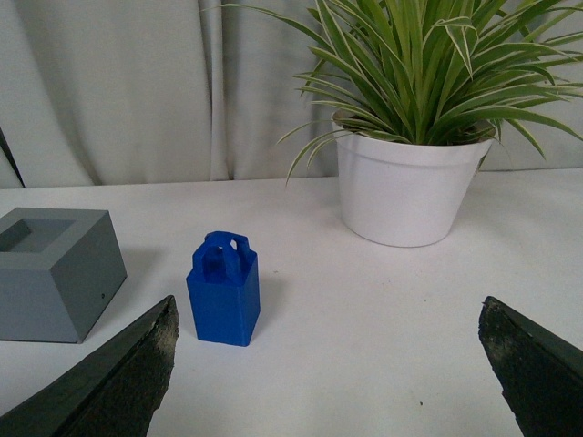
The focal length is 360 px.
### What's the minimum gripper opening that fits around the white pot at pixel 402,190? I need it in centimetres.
14.4 cm

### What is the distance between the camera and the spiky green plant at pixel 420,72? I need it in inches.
14.1 in

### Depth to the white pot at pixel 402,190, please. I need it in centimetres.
39.5 cm

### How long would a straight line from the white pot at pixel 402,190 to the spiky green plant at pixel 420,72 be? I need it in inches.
4.7 in

